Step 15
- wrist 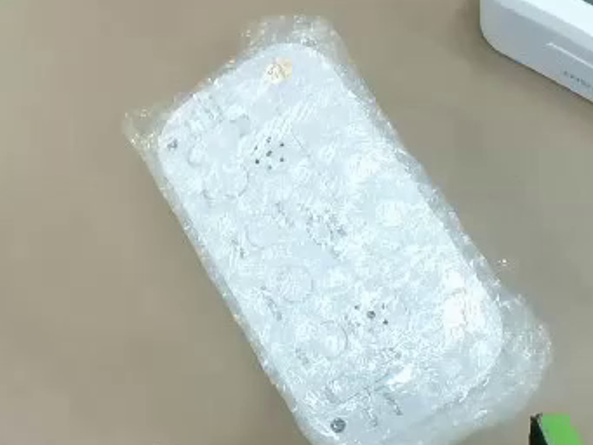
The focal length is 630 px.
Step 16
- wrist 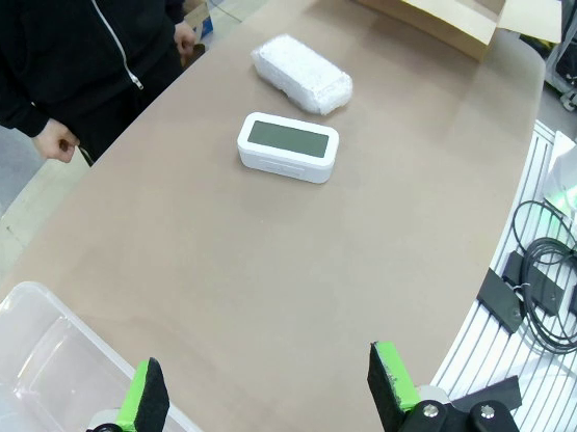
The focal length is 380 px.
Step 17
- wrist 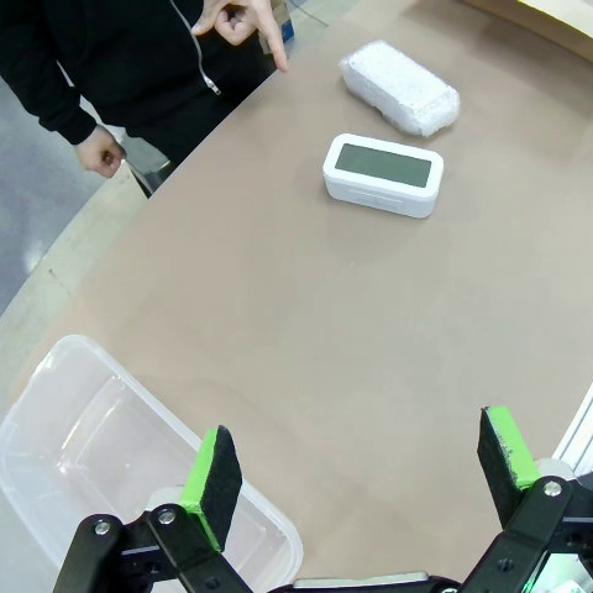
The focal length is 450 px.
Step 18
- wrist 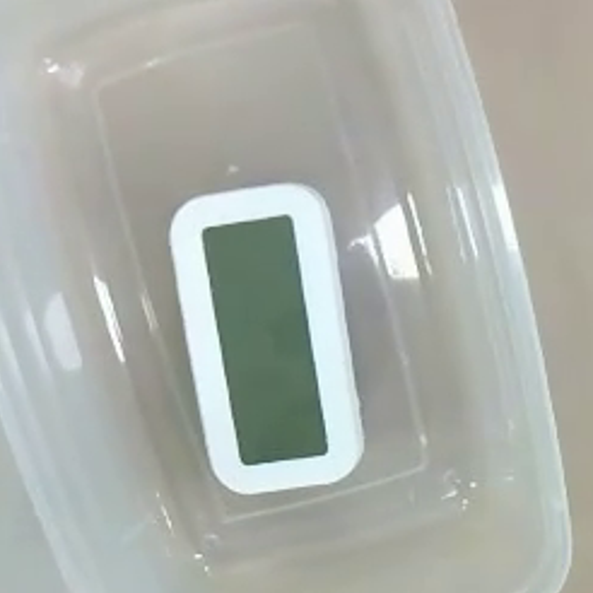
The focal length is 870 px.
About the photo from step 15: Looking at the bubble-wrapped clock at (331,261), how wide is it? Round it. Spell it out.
eight centimetres
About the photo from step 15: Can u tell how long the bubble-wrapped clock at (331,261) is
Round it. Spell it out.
fifteen centimetres
